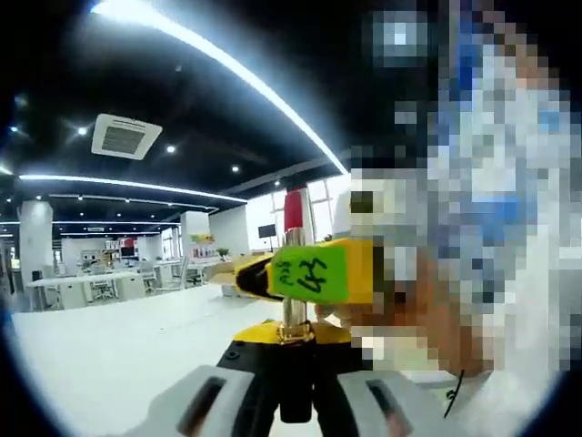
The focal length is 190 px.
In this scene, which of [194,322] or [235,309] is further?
[235,309]

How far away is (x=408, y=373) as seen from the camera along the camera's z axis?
0.635 feet

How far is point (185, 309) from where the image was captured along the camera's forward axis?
68.6cm

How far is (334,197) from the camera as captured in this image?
5374mm

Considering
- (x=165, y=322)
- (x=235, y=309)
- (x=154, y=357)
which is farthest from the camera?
(x=235, y=309)

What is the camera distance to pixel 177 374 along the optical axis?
245mm

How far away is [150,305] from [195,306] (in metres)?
0.283

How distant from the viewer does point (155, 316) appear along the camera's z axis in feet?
1.861

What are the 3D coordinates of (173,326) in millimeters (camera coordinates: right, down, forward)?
(-415, 330, 494)

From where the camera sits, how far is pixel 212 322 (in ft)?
1.819

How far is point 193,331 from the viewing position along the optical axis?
0.469m

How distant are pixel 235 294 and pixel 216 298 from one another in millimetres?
108

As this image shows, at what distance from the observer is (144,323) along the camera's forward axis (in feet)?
1.567

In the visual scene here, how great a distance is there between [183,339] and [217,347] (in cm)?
12.9

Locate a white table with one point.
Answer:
(100,350)

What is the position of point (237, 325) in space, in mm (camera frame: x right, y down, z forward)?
(-181, 304, 533)

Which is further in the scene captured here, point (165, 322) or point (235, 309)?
point (235, 309)

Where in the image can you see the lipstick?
(293, 210)

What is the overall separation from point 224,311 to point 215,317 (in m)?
0.066
